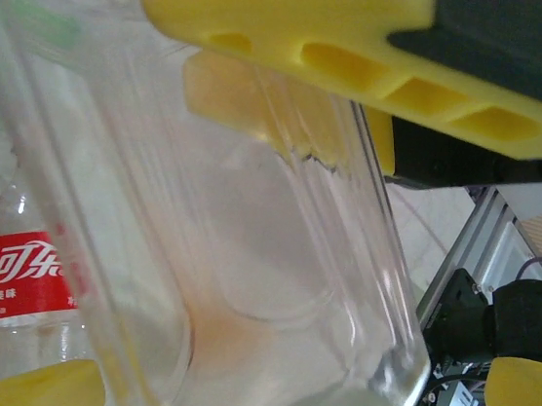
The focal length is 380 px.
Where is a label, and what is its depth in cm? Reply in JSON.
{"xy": [24, 277], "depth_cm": 20.3}
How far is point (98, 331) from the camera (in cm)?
25.8
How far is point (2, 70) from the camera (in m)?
0.257
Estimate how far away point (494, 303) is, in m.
0.389
